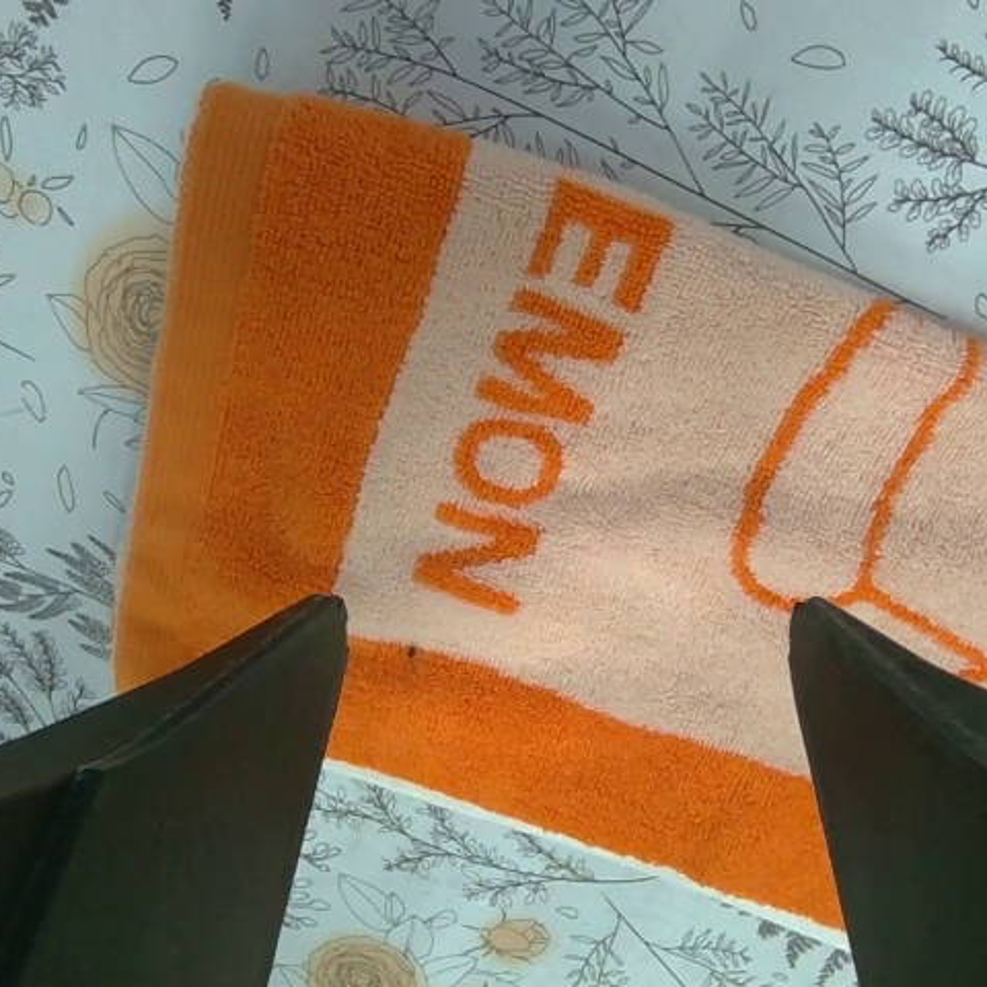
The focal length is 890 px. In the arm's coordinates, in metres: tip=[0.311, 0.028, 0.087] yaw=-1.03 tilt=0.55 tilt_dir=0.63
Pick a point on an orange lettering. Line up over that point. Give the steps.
Orange lettering: pixel (624, 225)
Going straight down, the gripper lands at: (587, 486)
Error right in the image ≈ 0.008 m
Error up in the image ≈ 0.062 m
Image right, in the arm's axes = (cos(yaw), sin(yaw)) = (cos(-1.03), sin(-1.03)) = (0.515, -0.857)
Image up, in the arm's axes = (-sin(yaw), cos(yaw)) = (0.857, 0.515)
Move = error right × image right + error up × image up = 0.008 × (0.515, -0.857) + 0.062 × (0.857, 0.515) = (0.057, 0.025) m
Goal = tip + move = (0.311, 0.028) + (0.057, 0.025) = (0.368, 0.053) m
Length of the move = √(0.057² + 0.025²) = 0.062 m
Lined up to begin with (within 0.02 m)? 0.062 ≥ 0.02, so no
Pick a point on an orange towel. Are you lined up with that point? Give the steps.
Orange towel: pixel (531, 422)
Going straight down, the gripper lands at: (587, 486)
Error right in the image ≈ -0.014 m
Error up in the image ≈ 0.016 m
Image right, in the arm's axes = (cos(yaw), sin(yaw)) = (cos(-1.03), sin(-1.03)) = (0.515, -0.857)
Image up, in the arm's axes = (-sin(yaw), cos(yaw)) = (0.857, 0.515)
Move = error right × image right + error up × image up = -0.014 × (0.515, -0.857) + 0.016 × (0.857, 0.515) = (0.007, 0.020) m
Goal = tip + move = (0.311, 0.028) + (0.007, 0.020) = (0.318, 0.048) m
Length of the move = √(0.007² + 0.020²) = 0.021 m
Lined up (within 0.02 m)? 0.021 ≥ 0.02, so no
